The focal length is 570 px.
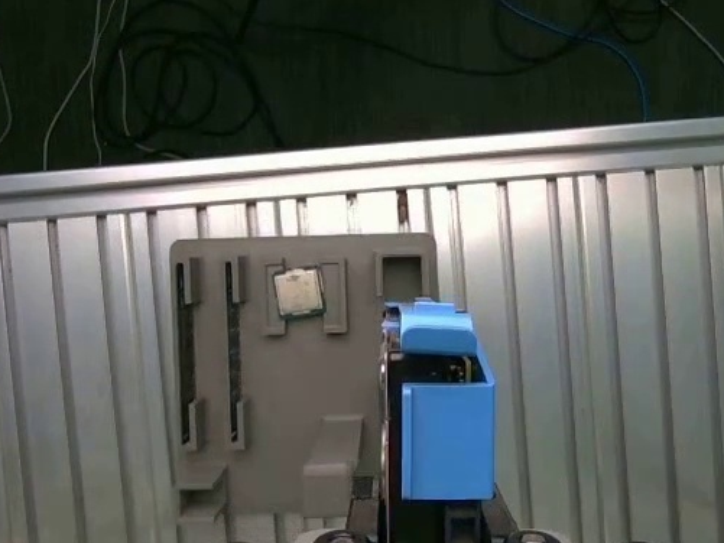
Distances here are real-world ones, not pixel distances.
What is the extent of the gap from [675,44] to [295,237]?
48.06 inches

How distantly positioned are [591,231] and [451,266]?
115 mm

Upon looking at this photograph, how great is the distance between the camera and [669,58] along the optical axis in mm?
1263

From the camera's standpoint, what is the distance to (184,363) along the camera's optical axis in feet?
1.42

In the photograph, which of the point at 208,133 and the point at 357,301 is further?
the point at 208,133

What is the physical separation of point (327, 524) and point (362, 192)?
26.9cm

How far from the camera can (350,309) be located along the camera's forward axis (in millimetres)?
446

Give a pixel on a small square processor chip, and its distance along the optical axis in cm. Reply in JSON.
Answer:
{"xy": [296, 293], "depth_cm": 43.7}

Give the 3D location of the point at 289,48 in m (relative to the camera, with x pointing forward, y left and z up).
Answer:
(1.284, 0.159, 0.495)

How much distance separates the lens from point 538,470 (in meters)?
0.45

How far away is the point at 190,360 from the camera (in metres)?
0.44

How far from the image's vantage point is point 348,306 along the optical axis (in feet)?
1.46

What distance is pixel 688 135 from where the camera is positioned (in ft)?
1.44

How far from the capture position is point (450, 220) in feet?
1.48

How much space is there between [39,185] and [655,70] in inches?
50.49

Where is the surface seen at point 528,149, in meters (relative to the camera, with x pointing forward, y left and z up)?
(0.447, -0.132, 0.097)

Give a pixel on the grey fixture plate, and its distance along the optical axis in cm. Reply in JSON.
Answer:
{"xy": [259, 390], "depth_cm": 45.1}

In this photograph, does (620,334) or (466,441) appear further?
(620,334)

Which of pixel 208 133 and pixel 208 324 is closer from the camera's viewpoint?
pixel 208 324
